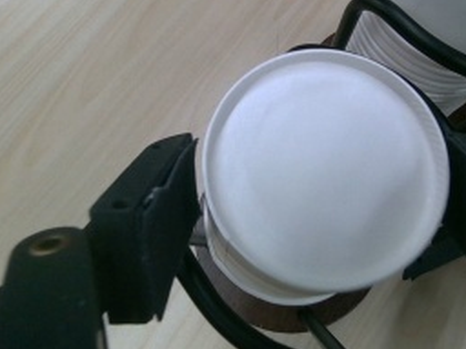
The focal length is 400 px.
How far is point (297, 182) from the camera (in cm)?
8.0
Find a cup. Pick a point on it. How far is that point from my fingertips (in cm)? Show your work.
Where the fingertips would meet: at (314, 160), depth ≈ 11.4 cm
Cup: at (326, 160), depth ≈ 8.1 cm
Forward = object depth - fingertip depth = 8.1 - 11.4 = -3.3 cm
Right of the fingertips ≈ 0.0 cm
Down from the fingertips ≈ -0.2 cm
Total distance = √(forward² + right² + down²) = √((-3.3)² + 0.0² + (-0.2)²) = 3.3 cm
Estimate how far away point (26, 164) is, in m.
0.234
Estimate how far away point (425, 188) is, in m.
0.080
